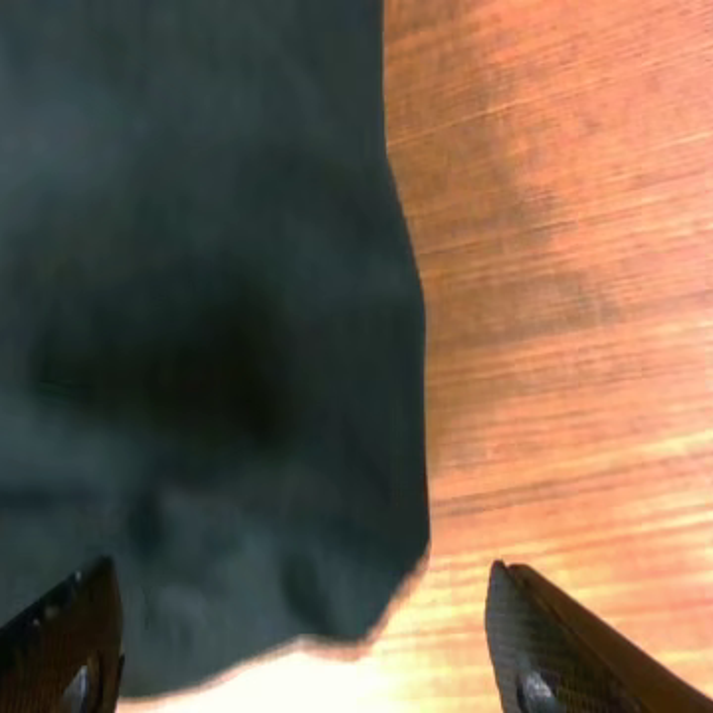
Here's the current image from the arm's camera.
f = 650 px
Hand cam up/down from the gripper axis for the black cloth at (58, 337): Up
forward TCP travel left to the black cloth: 69 millimetres
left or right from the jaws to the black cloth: Left
